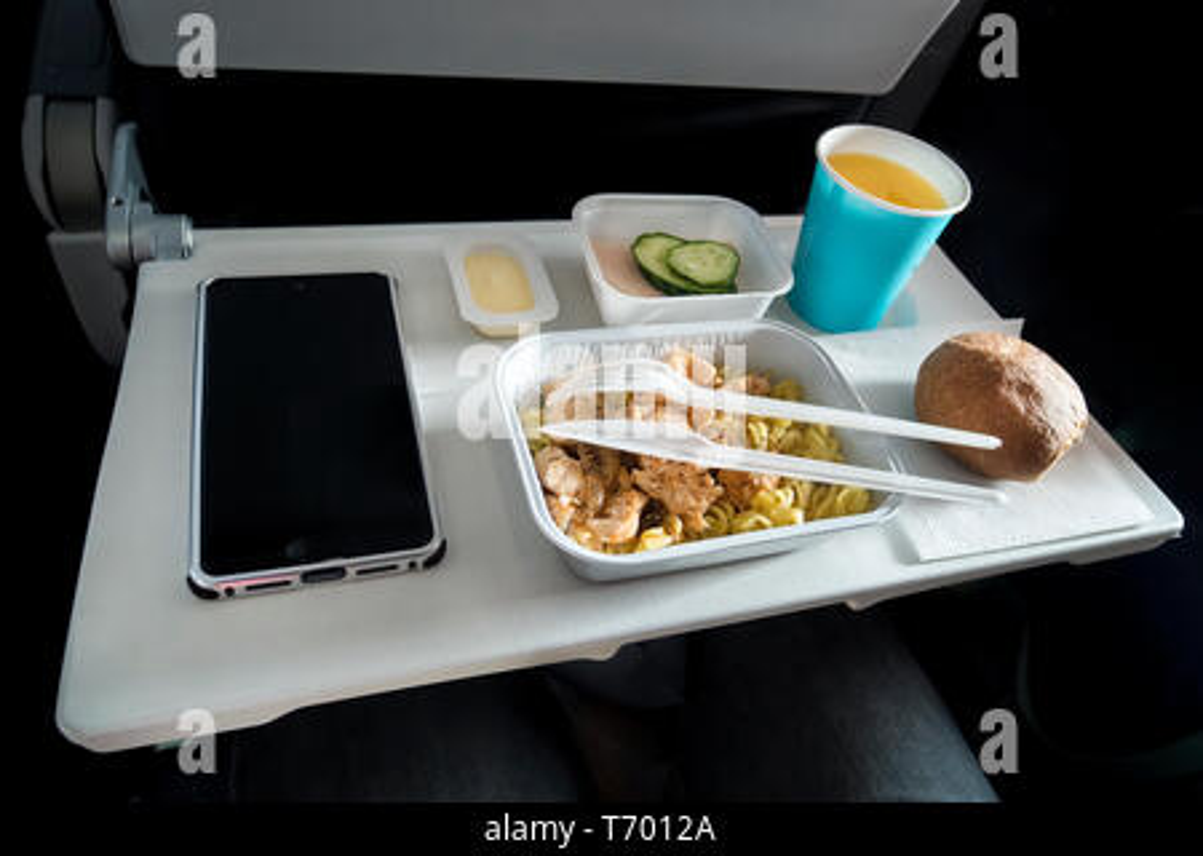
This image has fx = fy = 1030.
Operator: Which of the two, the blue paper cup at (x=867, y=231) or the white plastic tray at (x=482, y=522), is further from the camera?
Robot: The blue paper cup.
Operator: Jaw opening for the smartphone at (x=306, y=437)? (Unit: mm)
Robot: 82 mm.
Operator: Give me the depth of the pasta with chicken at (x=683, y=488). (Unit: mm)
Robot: 370 mm.
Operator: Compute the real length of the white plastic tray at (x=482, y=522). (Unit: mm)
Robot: 360 mm.
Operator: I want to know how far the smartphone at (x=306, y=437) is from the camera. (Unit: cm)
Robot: 37.4 cm.
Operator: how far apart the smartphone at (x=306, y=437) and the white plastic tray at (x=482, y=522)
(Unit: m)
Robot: 0.072 m.
